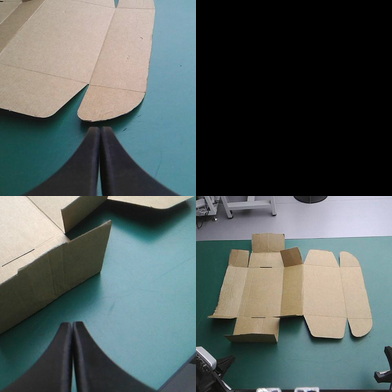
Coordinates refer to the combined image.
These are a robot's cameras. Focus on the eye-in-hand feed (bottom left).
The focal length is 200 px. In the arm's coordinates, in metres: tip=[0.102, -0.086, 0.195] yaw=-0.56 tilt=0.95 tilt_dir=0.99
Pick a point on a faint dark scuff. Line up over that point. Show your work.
Faint dark scuff: at (111, 308)
Going straight down, the gripper lands at: (69, 376)
Offset right in the image ≈ 0.061 m
Offset up in the image ≈ 0.085 m
Image right, in the arm's axes = (cos(yaw), sin(yaw)) = (cos(-0.56), sin(-0.56)) = (0.847, -0.531)
Image up, in the arm's axes = (-sin(yaw), cos(yaw)) = (0.531, 0.847)
Move = offset right * image right + offset up * image up = 0.061 * (0.847, -0.531) + 0.085 * (0.531, 0.847) = (0.097, 0.040) m
Target = tip + move = (0.102, -0.086) + (0.097, 0.040) = (0.199, -0.046) m
Length of the move = sqrt(0.097^2 + 0.040^2) = 0.105 m
Lined up already (within 0.02 m)? 0.105 >= 0.02, so no
